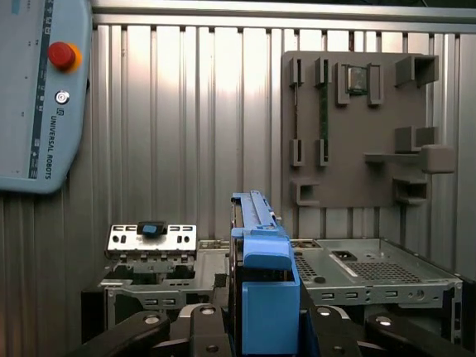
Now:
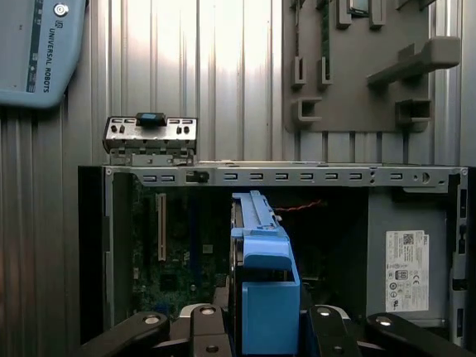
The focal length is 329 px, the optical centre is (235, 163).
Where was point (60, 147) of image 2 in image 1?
[62, 225]
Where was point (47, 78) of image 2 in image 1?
[49, 165]
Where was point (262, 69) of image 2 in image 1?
[261, 145]
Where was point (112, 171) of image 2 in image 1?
[115, 293]
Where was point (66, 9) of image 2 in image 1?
[67, 96]
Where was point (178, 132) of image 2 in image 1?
[178, 241]
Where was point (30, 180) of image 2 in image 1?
[32, 258]
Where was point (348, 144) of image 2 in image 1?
[346, 218]
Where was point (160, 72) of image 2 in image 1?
[160, 149]
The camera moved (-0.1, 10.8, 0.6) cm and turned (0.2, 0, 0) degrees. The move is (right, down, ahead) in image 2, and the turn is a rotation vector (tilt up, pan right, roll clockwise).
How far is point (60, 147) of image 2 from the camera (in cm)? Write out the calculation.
In image 1: (62, 225)
Lens distortion: small
With the camera's turn undone = (62, 225) rotated by (-0.2, 0, 0) degrees = (62, 226)
Disparity in y = 226 - 147 = 79 px
Pixels from centre = 226 - 163 = 63 px
Depth = (focal length * move down - pixels from centre * move ahead) / disparity = (329 * 10.8 - 63 * 0.6) / 79 = (3553.2 - 37.8) / 79 = 3515.4 / 79 = 44.5 cm
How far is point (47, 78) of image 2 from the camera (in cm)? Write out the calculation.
In image 1: (49, 165)
Lens distortion: small
With the camera's turn undone = (49, 165) rotated by (-0.2, 0, 0) degrees = (49, 166)
Disparity in y = 166 - 78 = 88 px
Pixels from centre = 166 - 163 = 3 px
Depth = (focal length * move down - pixels from centre * move ahead) / disparity = (329 * 10.8 - 3 * 0.6) / 88 = (3553.2 - 1.8) / 88 = 3551.4 / 88 = 40.4 cm
